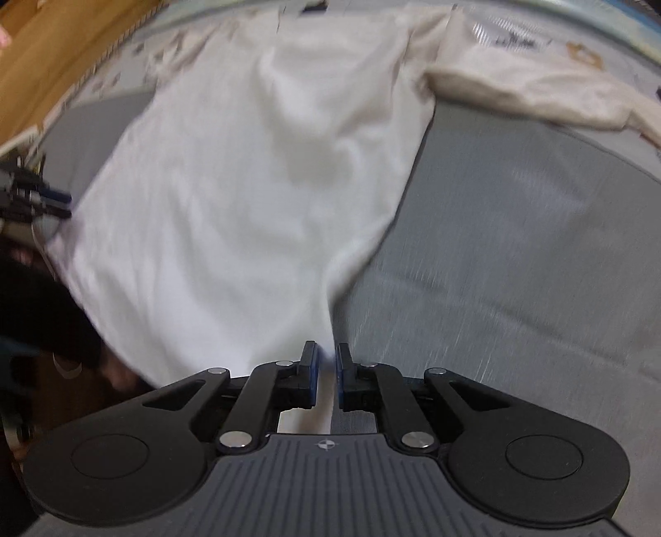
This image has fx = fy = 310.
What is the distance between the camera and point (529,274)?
172 mm
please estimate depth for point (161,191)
280 mm
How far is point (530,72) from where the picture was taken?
226 mm
